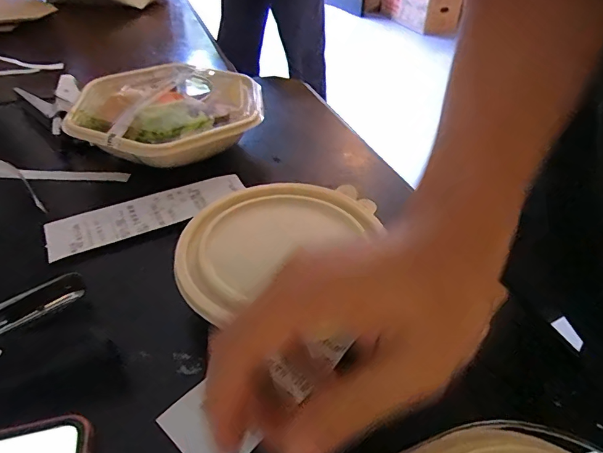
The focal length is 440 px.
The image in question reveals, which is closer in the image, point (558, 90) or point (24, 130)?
point (558, 90)

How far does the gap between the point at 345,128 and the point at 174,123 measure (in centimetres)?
35.1

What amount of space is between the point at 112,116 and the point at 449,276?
0.359 meters

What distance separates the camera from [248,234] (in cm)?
31.2

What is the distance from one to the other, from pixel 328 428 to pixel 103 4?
3.328 feet

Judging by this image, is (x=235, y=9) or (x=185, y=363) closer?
(x=185, y=363)

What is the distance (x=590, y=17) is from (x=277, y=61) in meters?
1.818

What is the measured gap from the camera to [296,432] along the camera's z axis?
0.513 ft

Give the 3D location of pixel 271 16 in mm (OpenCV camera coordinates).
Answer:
(-124, -869, 1809)

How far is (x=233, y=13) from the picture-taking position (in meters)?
1.714

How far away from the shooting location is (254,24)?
1795 mm

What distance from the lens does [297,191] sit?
1.157ft

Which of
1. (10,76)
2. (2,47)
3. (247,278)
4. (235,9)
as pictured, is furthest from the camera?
(235,9)

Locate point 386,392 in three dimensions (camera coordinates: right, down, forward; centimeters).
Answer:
(3.2, 6.2, 16.3)

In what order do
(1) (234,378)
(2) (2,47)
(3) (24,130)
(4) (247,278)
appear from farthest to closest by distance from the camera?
(2) (2,47) → (3) (24,130) → (4) (247,278) → (1) (234,378)

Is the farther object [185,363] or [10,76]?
[10,76]

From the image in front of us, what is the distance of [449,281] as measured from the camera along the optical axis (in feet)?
0.615

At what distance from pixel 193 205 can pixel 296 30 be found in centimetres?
159.7

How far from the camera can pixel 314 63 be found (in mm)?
1756

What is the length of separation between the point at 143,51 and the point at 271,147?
55.3 cm

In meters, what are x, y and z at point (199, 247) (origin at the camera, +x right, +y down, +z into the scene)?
(-0.070, 0.015, 0.298)

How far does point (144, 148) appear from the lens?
386mm

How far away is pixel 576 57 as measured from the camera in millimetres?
239
